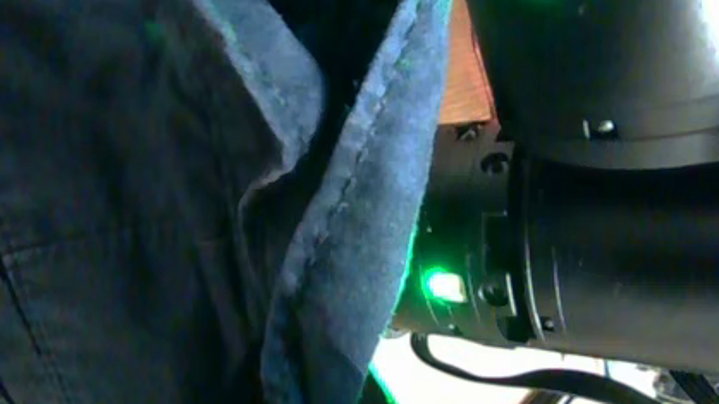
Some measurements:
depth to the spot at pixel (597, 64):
77 millimeters
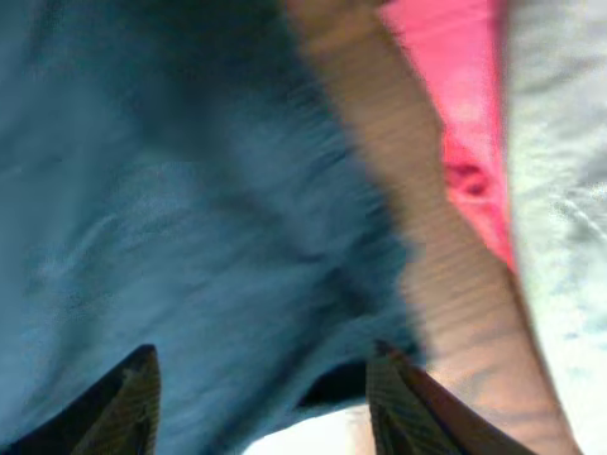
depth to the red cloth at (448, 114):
174 millimeters
